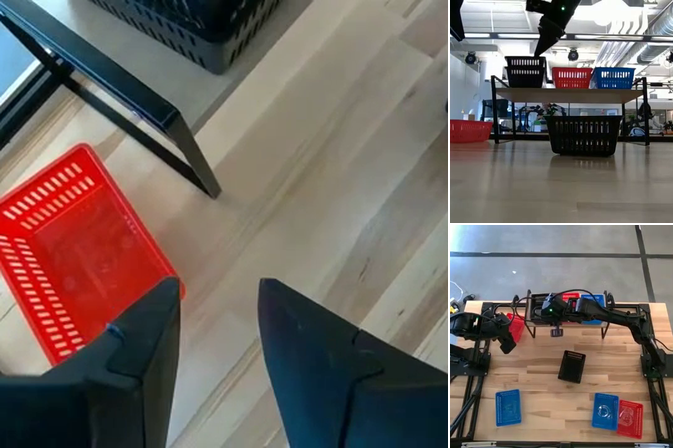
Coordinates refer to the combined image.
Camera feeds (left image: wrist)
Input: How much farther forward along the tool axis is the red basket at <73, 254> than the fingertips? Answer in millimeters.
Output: 244 mm
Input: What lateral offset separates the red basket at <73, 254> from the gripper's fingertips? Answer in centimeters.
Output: 11.7 cm left
